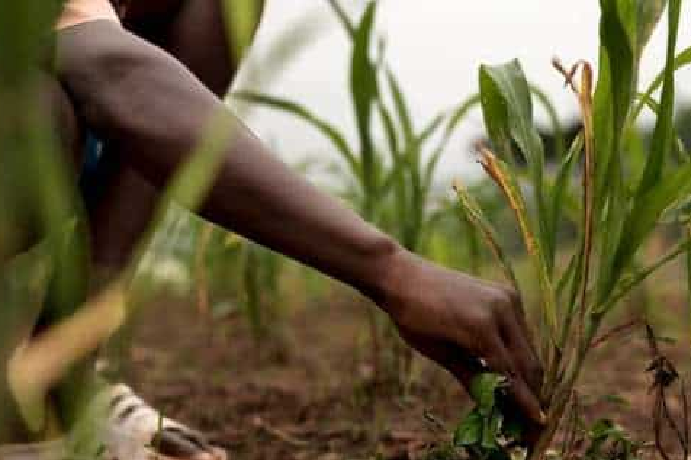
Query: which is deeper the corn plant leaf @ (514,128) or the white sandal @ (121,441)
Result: the white sandal
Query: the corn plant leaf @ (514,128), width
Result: roughly 0.04 metres
